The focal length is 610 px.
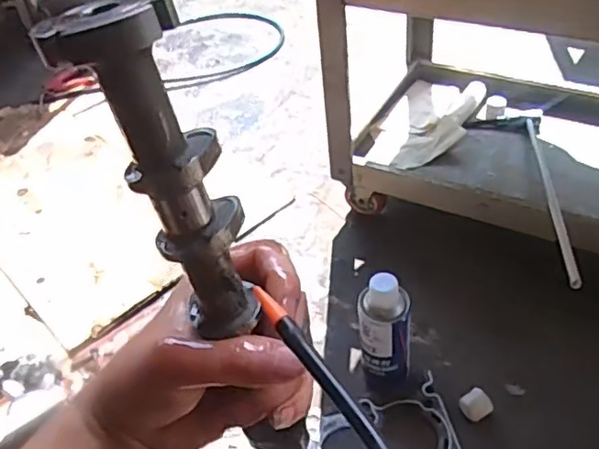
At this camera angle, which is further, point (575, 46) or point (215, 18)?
point (215, 18)

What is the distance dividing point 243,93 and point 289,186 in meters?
0.370

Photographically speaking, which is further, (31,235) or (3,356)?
(31,235)

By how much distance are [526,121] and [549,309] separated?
0.373 meters

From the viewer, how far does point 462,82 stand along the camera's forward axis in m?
1.186

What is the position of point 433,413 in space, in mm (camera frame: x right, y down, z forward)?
(179, 253, 806)

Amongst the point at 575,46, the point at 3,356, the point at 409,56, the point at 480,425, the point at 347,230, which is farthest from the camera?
the point at 575,46

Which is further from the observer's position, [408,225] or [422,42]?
[422,42]

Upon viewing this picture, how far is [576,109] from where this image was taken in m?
1.092

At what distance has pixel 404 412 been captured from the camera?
81.4 centimetres

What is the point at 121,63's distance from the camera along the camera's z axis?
20.6 centimetres

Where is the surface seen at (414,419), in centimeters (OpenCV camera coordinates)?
(15.3, 26.0, 80.6)

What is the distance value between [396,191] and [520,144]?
26.9 centimetres

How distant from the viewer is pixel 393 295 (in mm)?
743

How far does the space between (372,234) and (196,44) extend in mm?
868

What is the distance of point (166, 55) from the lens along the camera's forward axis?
63.99 inches

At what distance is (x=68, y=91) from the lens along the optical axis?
1.498m

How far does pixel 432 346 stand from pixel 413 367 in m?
0.054

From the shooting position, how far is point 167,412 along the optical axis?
290 mm

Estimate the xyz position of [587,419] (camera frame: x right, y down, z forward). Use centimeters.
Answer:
(37.6, 25.5, 78.3)

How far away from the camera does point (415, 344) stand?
35.38 inches

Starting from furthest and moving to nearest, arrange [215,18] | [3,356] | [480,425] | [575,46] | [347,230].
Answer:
[215,18] → [575,46] → [347,230] → [3,356] → [480,425]

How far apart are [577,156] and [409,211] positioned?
297mm
